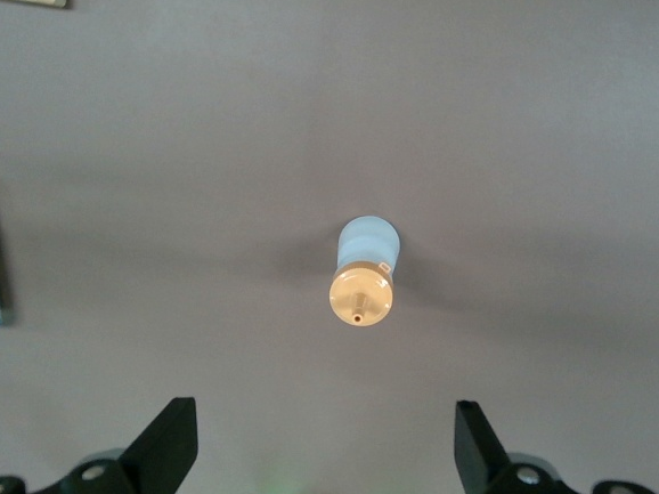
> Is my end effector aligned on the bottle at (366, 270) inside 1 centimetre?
no
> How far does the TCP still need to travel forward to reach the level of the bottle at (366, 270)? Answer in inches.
8.0 inches
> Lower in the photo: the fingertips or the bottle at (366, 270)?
the fingertips
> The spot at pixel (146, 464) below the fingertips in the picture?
yes
